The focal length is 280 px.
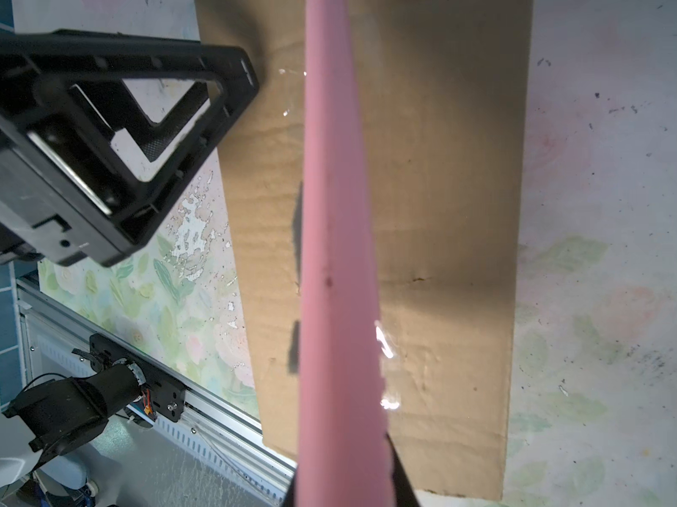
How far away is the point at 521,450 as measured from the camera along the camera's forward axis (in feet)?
0.928

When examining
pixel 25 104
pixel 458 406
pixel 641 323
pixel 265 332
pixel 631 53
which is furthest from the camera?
pixel 641 323

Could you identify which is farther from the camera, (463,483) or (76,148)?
(463,483)

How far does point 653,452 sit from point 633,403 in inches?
1.91

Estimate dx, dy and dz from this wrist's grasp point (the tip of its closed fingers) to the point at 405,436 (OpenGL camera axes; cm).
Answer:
(3.1, -2.7, -3.9)

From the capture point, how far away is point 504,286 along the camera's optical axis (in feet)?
0.361

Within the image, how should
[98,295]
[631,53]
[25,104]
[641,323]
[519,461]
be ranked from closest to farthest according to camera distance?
[25,104] → [631,53] → [641,323] → [519,461] → [98,295]

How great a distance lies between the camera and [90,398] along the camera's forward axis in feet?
1.322

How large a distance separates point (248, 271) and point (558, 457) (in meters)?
0.344

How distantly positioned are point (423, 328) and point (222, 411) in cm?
42.0

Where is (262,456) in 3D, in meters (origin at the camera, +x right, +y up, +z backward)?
(-0.112, -0.283, -0.414)

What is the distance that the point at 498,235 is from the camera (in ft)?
0.352

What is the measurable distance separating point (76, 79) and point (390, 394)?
6.17 inches

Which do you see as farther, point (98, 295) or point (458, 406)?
point (98, 295)

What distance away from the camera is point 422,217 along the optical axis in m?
0.112

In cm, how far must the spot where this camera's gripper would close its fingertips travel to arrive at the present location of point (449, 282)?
6.6

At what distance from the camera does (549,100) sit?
227 millimetres

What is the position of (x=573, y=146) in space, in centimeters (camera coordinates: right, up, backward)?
(18.6, 7.9, -22.6)

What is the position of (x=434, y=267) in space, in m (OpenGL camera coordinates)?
(0.039, -0.006, -0.114)

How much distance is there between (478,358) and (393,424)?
0.165 ft

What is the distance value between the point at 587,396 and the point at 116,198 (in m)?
0.372

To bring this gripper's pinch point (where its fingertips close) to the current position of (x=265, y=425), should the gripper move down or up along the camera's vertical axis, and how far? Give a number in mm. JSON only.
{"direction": "down", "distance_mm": 40}

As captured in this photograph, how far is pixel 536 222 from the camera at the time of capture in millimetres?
244

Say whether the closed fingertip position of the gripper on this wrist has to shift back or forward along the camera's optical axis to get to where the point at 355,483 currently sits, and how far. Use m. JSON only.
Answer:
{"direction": "back", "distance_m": 0.039}

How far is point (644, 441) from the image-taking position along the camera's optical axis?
0.244 metres

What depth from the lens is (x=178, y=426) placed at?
18.38 inches

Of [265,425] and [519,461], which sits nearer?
[265,425]
